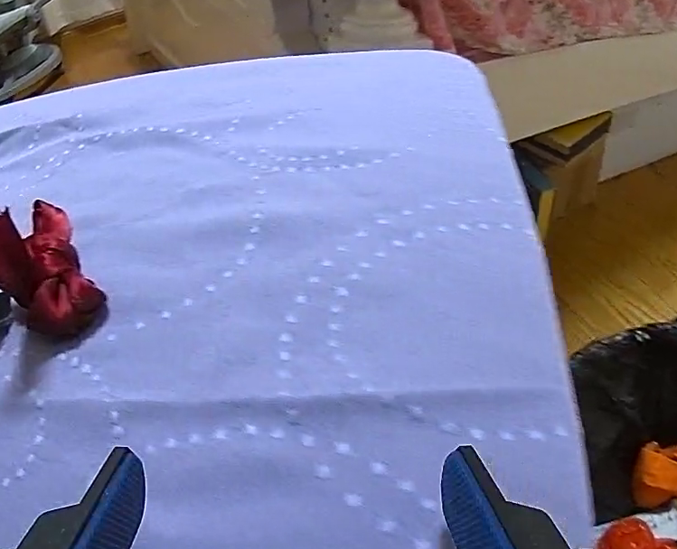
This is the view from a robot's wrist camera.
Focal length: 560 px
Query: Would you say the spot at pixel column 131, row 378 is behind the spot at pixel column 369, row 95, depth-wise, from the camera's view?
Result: No
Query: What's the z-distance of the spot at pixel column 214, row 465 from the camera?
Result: Around 13.8 centimeters
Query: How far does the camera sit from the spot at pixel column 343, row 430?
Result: Around 14.3 centimeters
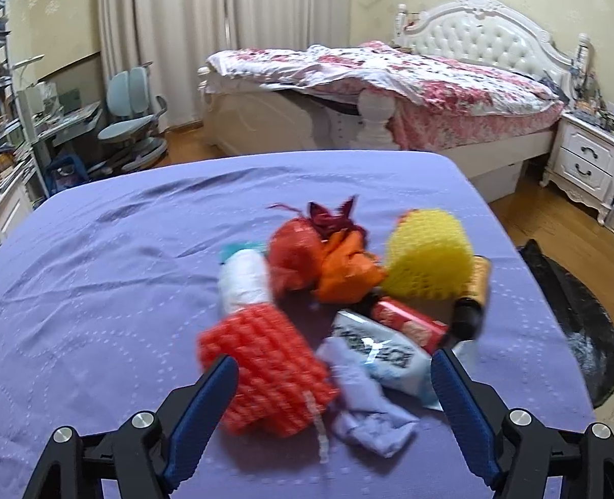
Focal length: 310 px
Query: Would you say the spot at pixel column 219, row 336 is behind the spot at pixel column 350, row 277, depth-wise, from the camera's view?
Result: No
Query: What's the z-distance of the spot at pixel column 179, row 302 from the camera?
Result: Around 23.6 centimeters
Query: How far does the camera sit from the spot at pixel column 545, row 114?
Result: Around 119.9 centimeters
